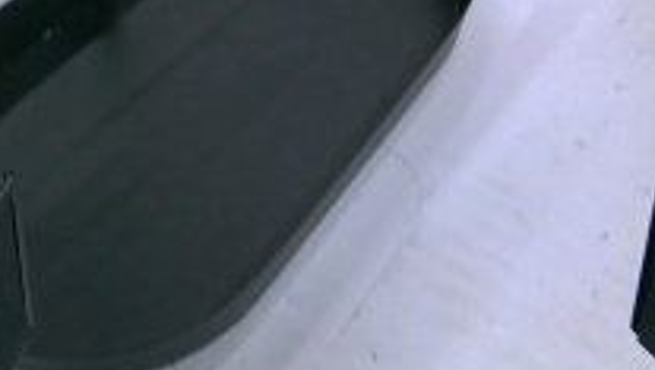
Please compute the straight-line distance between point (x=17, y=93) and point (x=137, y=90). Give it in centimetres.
5.1
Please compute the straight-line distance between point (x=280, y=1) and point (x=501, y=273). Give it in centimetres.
16.3
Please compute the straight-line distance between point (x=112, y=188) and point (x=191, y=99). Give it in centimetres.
5.4
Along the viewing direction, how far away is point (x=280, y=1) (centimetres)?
33.2
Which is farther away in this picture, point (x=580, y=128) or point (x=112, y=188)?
point (x=580, y=128)
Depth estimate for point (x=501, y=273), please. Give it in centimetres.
27.7
